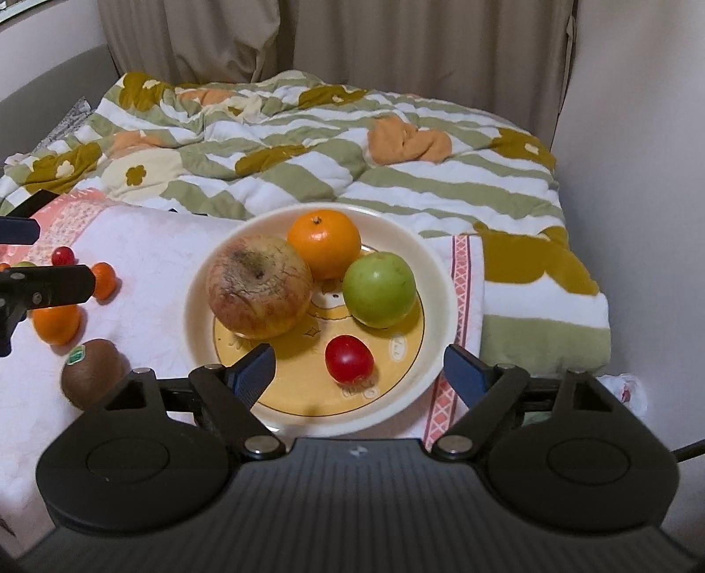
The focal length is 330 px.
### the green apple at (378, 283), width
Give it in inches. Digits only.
2.0

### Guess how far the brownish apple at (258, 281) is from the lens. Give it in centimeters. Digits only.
19.5

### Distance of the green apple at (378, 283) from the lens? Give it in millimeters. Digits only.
218

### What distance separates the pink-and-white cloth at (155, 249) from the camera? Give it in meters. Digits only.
0.300

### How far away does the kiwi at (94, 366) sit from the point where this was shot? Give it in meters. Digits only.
0.175

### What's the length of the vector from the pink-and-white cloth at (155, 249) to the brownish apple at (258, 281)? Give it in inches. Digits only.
7.4

